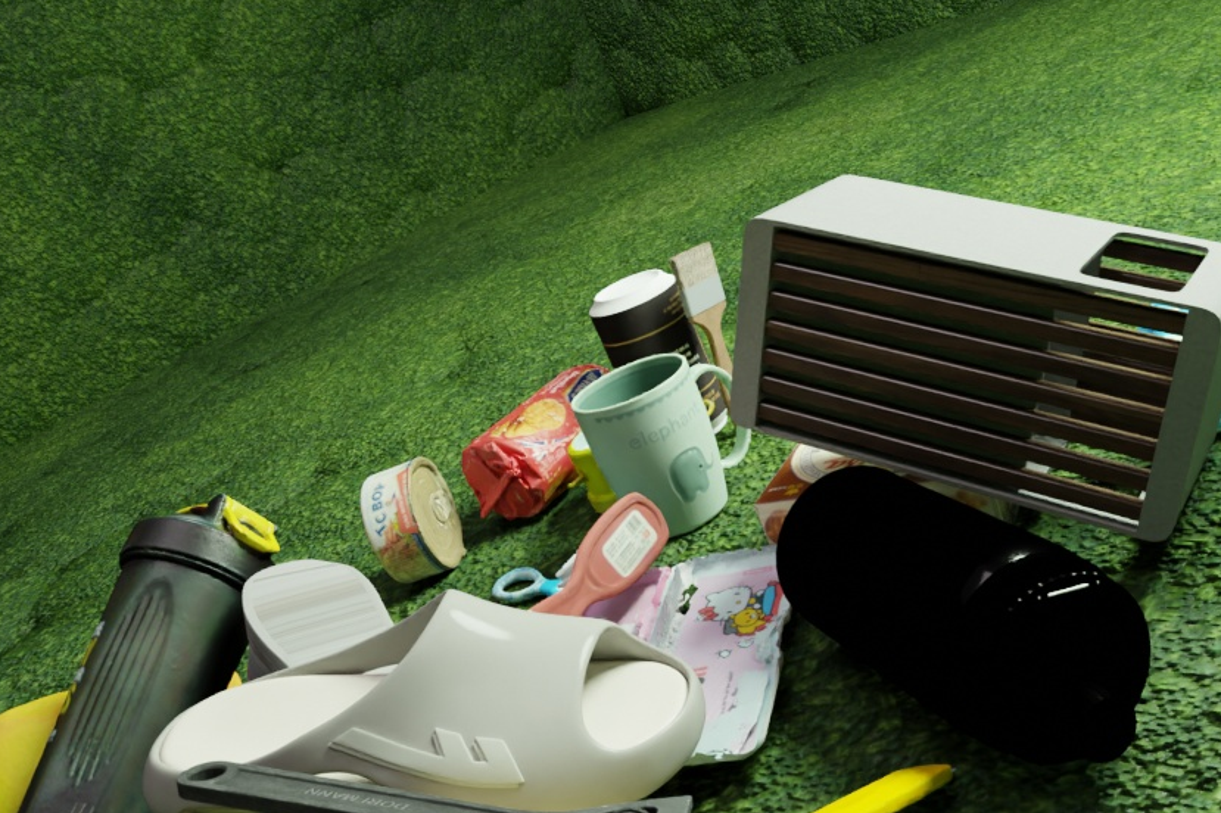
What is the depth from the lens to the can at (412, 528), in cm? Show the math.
Opposite edges: (392, 466), (430, 577)
Actual span across the line of sight ~ 8.6 cm
Apparent span = sqrt((430 - 392)**2 + (577 - 466)**2) = 117 px
Focal length ~ 1350 px
Distance from the camera = focal length * actual span / apparent span = 1350 * 8.6 / 117 = 99.2 cm
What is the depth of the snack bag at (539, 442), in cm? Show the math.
Opposite edges: (464, 476), (605, 369)
Actual span across the line of sight ~ 13.9 cm
Apparent span = sqrt((605 - 464)**2 + (476 - 369)**2) = 177 px
Distance from the camera = focal length * actual span / apparent span = 1350 * 13.9 / 177 = 106.0 cm
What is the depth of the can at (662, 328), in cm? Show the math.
Opposite edges: (651, 269), (717, 430)
Actual span across the line of sight ~ 13.4 cm
Apparent span = sqrt((717 - 651)**2 + (430 - 269)**2) = 174 px
Distance from the camera = focal length * actual span / apparent span = 1350 * 13.4 / 174 = 104.0 cm
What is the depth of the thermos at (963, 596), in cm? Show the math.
Opposite edges: (778, 536), (1142, 692)
Actual span across the line of sight ~ 17.2 cm
Apparent span = sqrt((1142 - 778)**2 + (692 - 536)**2) = 396 px
Distance from the camera = focal length * actual span / apparent span = 1350 * 17.2 / 396 = 58.6 cm
